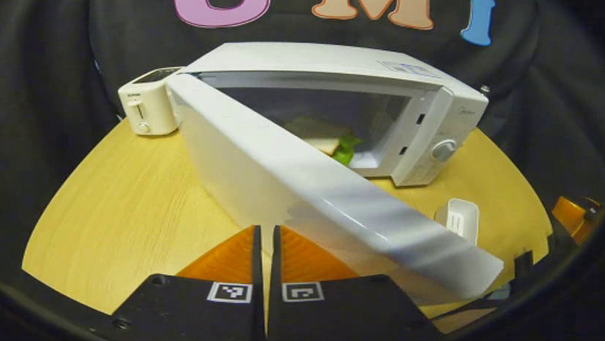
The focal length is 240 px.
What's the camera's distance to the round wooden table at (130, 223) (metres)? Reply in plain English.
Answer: The round wooden table at (130, 223) is at a depth of 0.305 metres.
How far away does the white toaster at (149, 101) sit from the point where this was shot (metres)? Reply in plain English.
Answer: Along the camera's viewing axis, the white toaster at (149, 101) is 0.417 metres out.
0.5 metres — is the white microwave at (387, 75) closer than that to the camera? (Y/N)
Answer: Y
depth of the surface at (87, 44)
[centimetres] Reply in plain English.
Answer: The surface at (87, 44) appears at a camera distance of 38.9 centimetres.
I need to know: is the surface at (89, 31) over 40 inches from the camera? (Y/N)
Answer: N
